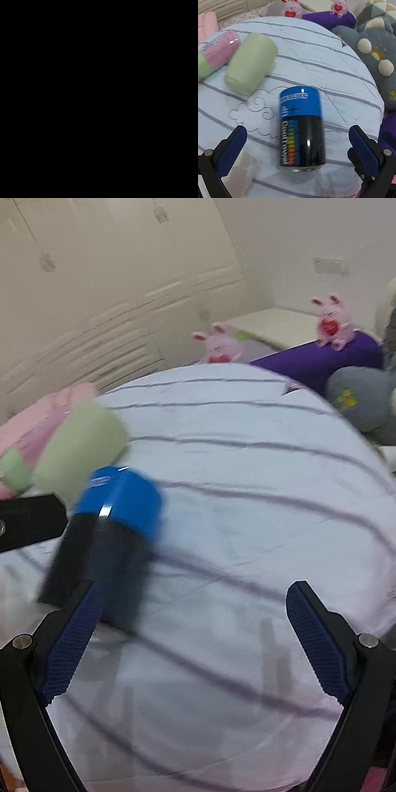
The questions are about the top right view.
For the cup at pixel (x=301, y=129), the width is 57 mm.
